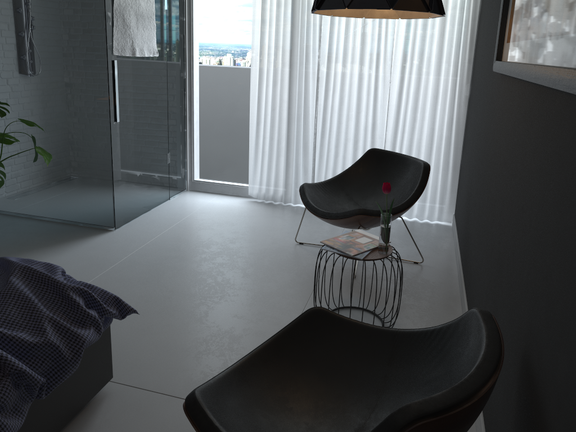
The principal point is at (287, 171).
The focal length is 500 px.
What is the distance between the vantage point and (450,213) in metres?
4.20

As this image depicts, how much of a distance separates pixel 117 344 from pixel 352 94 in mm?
2726

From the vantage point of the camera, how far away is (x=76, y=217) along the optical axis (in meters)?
3.87

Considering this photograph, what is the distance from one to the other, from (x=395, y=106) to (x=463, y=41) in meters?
0.72

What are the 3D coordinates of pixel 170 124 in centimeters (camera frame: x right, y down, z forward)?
(-105, -43, 446)

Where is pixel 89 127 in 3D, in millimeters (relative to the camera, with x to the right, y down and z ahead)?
(-1458, -325, 3653)

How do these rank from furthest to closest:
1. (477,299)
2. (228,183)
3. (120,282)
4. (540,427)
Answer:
(228,183)
(120,282)
(477,299)
(540,427)

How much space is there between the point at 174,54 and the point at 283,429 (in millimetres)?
3568

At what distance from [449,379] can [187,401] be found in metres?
0.75

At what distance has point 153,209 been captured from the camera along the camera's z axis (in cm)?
431

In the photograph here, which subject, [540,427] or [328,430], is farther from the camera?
[328,430]

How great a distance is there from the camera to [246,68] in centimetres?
454

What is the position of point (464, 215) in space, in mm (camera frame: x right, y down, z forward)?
(1182, 294, 3319)

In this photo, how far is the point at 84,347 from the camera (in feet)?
5.24

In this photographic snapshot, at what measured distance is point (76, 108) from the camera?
3.65m

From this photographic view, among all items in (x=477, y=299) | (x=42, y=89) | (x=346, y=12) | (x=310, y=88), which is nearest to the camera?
(x=477, y=299)

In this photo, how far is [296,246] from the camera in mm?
3626

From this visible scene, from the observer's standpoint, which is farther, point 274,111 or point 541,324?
point 274,111

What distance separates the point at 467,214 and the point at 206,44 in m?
2.78

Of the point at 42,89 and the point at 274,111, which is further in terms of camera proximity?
the point at 274,111

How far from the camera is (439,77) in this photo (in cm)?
396

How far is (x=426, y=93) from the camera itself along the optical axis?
403cm

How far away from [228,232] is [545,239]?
2.85 metres
